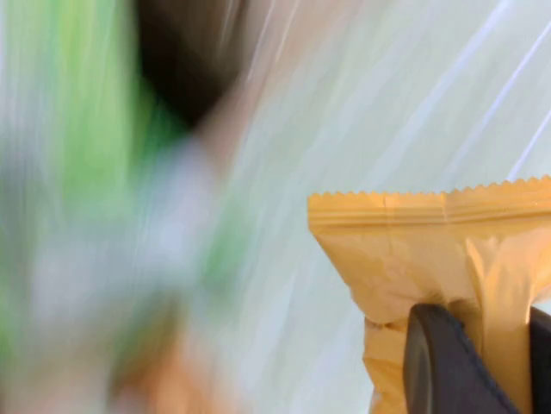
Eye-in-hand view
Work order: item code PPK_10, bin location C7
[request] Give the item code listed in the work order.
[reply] PPK_10
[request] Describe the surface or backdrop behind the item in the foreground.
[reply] pale, blurred, with light streaks
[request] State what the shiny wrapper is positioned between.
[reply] the dark gripper fingers
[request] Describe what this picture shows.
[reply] A shiny orange-yellow packet with a serrated top edge is held by dark gripper fingers in front of a heavily blurred background of pale, green and brown areas.
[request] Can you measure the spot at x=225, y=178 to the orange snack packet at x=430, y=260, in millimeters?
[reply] approx. 252 millimetres
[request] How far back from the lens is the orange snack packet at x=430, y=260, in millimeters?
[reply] approx. 114 millimetres
